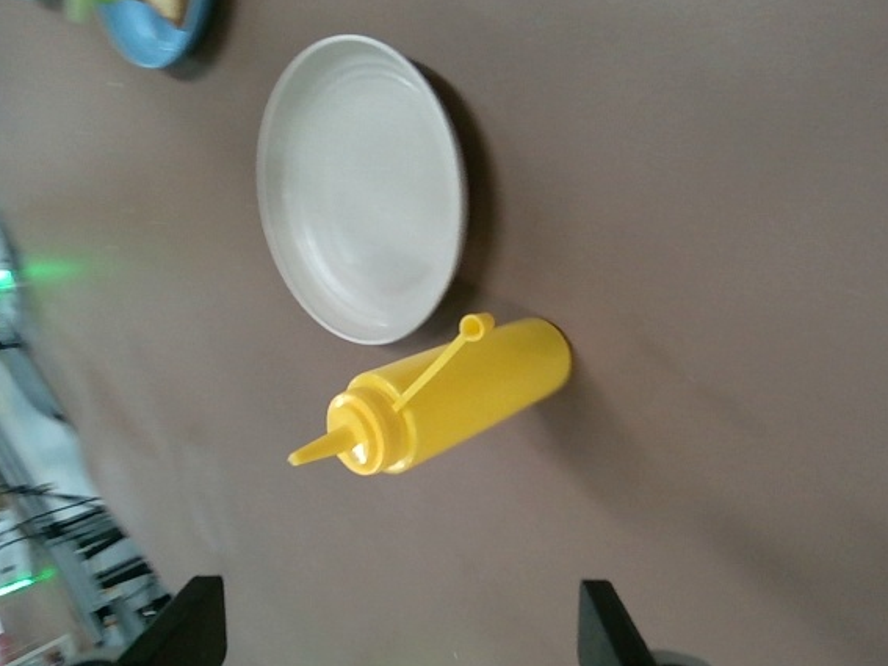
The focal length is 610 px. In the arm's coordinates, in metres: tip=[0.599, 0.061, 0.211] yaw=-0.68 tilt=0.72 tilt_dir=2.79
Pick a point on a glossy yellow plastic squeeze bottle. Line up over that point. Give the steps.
Glossy yellow plastic squeeze bottle: at (450, 395)
Where the gripper would land: (678, 384)
Error right in the image ≈ -0.063 m
Error up in the image ≈ 0.012 m
Image right, in the arm's axes = (cos(yaw), sin(yaw)) = (cos(-0.68), sin(-0.68)) = (0.778, -0.629)
Image up, in the arm's axes = (-sin(yaw), cos(yaw)) = (0.629, 0.778)
Move = error right × image right + error up × image up = -0.063 × (0.778, -0.629) + 0.012 × (0.629, 0.778) = (-0.041, 0.049) m
Target = tip + move = (0.599, 0.061) + (-0.041, 0.049) = (0.558, 0.110) m
Distance to move = √((-0.041)² + 0.049²) = 0.064 m
Lined up before the move (within 0.02 m)? 0.064 ≥ 0.02, so no
